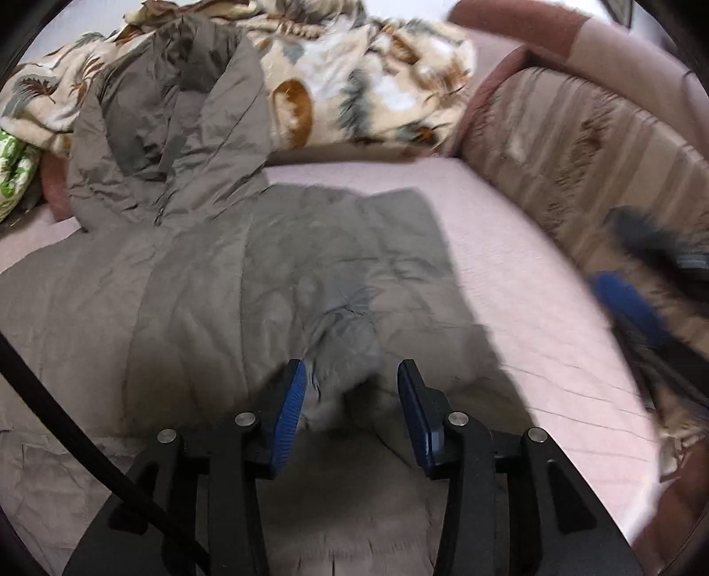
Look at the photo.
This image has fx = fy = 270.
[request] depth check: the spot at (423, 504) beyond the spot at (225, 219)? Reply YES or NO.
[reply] NO
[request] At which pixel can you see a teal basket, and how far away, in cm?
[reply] I'd need a view that shows the teal basket, and this one doesn't.
